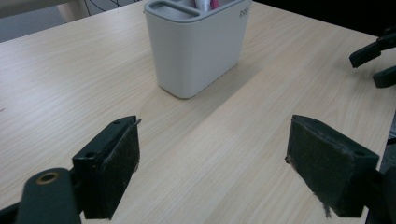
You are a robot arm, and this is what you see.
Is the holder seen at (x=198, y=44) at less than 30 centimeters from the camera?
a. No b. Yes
b. Yes
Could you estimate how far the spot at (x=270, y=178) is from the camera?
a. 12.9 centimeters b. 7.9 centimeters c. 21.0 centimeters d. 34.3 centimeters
c. 21.0 centimeters
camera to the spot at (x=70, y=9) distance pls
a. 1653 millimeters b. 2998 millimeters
a. 1653 millimeters
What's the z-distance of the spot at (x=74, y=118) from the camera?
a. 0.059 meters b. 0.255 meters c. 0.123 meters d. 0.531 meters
b. 0.255 meters
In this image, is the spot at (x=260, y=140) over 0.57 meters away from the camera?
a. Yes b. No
b. No
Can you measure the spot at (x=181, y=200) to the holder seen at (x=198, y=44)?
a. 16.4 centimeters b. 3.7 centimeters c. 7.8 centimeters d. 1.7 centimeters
a. 16.4 centimeters
